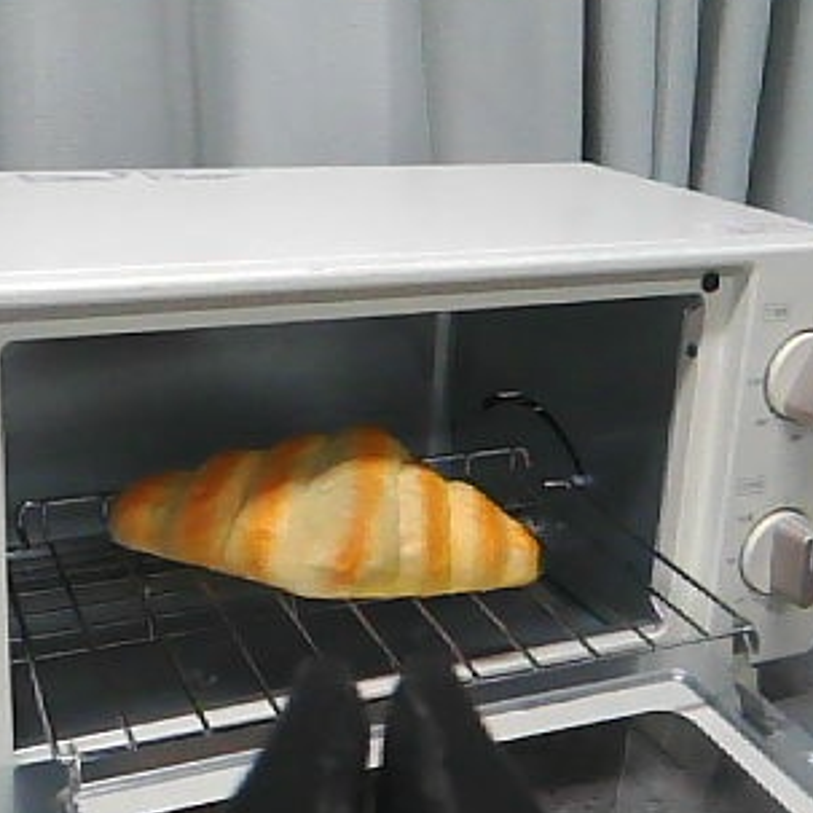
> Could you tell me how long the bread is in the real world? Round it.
15 cm
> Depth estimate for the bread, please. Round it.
45 cm
